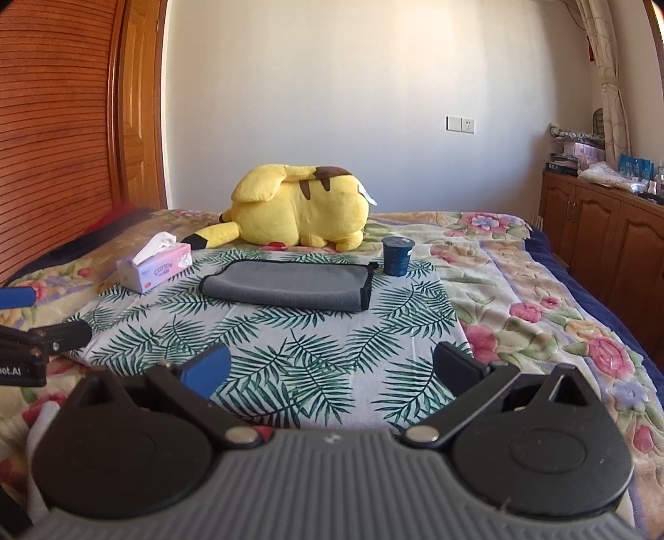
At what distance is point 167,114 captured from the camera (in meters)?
1.63

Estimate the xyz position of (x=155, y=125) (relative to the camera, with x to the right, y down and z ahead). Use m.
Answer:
(-1.148, -0.950, 1.562)

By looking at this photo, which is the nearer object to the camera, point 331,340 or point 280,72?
point 331,340

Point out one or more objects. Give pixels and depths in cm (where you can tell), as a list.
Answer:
- floral bedspread (539, 299): 52.6 cm
- wooden wardrobe (54, 145)

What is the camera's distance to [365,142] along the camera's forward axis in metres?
1.58

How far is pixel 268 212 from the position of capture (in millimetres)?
748

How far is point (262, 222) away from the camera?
2.463 ft

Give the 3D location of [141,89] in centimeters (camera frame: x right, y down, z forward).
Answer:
(-117.4, -112.5, 135.2)

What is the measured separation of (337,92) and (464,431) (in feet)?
5.77

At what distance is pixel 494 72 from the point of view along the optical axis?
4.203 feet

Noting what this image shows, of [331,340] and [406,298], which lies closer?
[331,340]

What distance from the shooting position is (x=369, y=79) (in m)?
1.43

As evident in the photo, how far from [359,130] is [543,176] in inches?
44.42

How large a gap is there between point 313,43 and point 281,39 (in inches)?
7.63

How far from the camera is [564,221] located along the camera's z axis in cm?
125.5

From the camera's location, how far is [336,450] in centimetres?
5.2

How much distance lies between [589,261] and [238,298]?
1.43 meters

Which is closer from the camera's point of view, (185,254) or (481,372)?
(481,372)
